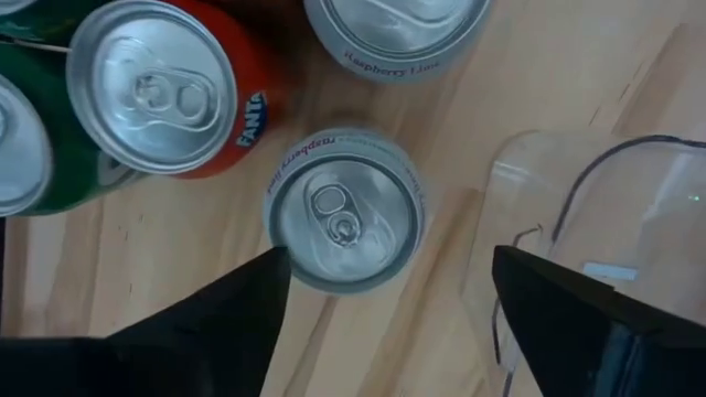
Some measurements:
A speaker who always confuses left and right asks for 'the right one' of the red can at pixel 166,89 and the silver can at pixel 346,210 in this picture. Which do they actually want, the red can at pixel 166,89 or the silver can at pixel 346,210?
The red can

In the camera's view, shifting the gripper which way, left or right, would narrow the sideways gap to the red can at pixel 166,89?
Left

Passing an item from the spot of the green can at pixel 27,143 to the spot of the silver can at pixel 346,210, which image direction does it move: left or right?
Right

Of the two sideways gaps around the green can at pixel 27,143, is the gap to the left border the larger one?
No

